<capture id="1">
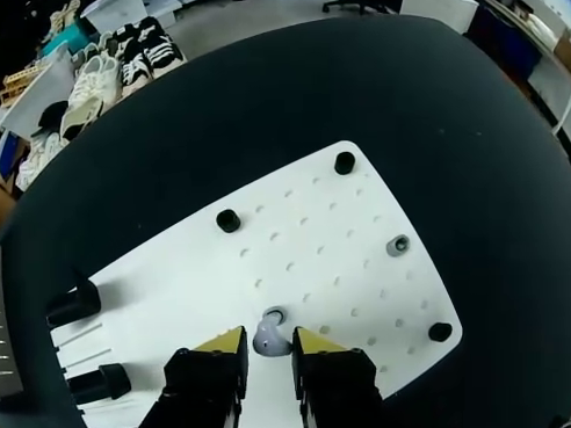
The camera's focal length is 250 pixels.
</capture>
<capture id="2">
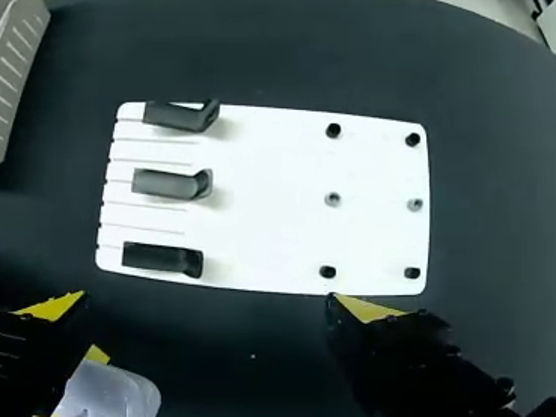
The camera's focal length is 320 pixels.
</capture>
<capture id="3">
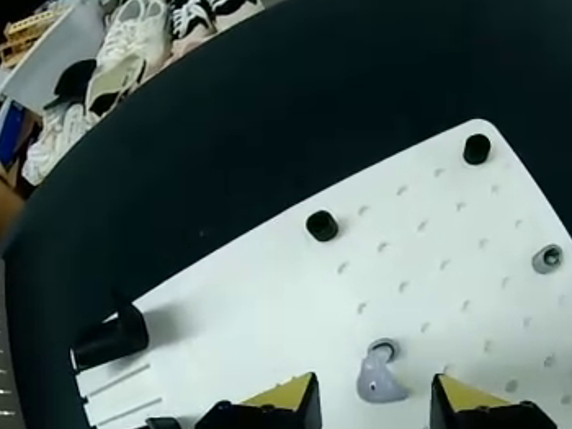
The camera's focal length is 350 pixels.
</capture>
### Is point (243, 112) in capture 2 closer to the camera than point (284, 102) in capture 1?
no

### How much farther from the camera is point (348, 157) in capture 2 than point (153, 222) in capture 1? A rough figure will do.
117 mm

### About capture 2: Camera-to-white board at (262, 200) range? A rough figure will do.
265 mm

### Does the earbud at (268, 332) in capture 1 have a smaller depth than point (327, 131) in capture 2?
yes

